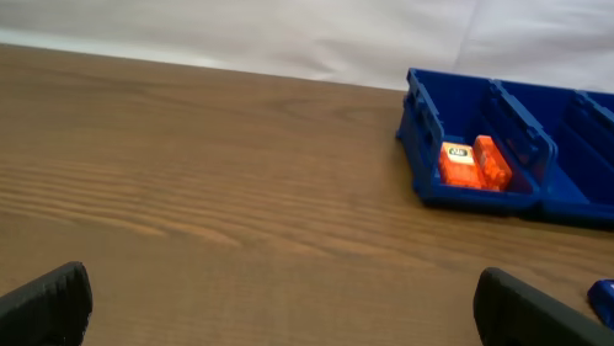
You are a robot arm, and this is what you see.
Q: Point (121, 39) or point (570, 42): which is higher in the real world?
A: Point (570, 42).
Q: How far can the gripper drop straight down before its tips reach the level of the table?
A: 162 mm.
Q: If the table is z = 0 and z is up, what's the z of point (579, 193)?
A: 0 mm.
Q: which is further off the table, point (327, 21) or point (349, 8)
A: Point (349, 8).
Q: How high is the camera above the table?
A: 244 mm.
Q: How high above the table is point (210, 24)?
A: 67 mm.
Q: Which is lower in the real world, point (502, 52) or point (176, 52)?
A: Point (176, 52).
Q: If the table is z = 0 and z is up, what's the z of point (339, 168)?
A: 0 mm.
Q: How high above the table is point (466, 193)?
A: 27 mm.
